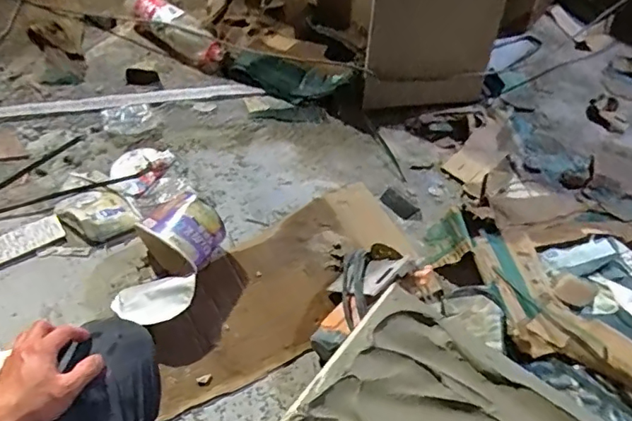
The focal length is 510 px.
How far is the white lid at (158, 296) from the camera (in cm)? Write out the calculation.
Opposite edges: (111, 310), (195, 287)
Actual span ≈ 15.0 cm
Apparent span = √((195 - 111)² + (310 - 287)²) = 87 px
Depth = focal length × actual span / apparent span = 510 × 15.0 / 87 = 87.9 cm
